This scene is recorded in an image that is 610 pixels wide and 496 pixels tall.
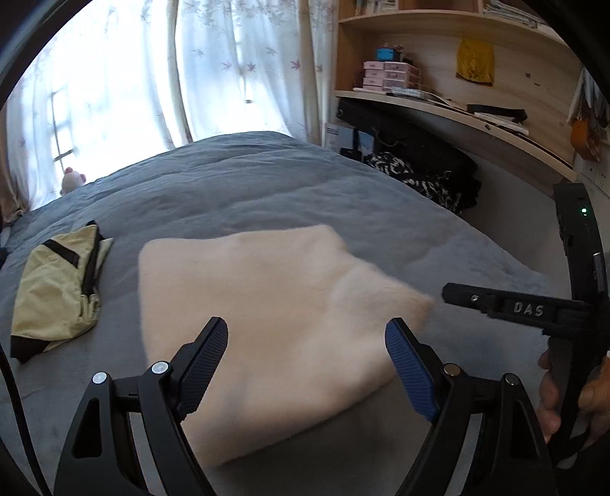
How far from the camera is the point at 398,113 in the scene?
99.5 cm

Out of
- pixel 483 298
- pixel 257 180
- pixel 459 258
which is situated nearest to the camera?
pixel 483 298

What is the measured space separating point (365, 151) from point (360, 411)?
3.857 ft

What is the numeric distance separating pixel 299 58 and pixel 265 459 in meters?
1.433

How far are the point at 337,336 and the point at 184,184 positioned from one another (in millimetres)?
618

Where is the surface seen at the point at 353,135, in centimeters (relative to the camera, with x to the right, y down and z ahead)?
(26.8, -65.7, 110.2)

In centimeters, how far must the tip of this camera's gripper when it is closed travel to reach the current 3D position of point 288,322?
9.9

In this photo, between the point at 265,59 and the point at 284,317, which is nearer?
the point at 284,317

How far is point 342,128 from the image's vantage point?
116.3cm

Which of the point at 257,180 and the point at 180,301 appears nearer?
the point at 180,301

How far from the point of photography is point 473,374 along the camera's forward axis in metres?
0.214

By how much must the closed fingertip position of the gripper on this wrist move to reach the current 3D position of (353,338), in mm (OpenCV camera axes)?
(46, 38, 73)

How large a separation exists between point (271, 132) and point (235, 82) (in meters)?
0.354

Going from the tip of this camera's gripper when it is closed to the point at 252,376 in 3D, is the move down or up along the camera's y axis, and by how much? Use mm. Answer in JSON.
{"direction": "down", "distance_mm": 64}

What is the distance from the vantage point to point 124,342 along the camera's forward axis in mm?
247

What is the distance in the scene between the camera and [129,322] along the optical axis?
10.78 inches

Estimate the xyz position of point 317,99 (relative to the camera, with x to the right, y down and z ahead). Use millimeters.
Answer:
(79, -908, 1114)

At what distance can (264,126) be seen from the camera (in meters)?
1.192

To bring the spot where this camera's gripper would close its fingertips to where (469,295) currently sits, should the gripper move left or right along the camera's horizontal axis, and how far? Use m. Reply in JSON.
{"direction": "right", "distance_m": 0.134}

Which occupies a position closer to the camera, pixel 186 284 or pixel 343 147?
pixel 186 284

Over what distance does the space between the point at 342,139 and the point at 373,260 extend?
1.058 meters

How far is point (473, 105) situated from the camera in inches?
22.37

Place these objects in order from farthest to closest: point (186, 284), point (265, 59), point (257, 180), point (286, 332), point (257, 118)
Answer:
point (257, 118), point (265, 59), point (257, 180), point (186, 284), point (286, 332)

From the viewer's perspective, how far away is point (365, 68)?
0.900 metres

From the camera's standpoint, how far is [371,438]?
17.9 centimetres

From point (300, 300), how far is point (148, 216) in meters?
0.472

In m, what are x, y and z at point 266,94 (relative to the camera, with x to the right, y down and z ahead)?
(-0.205, -0.914, 1.054)
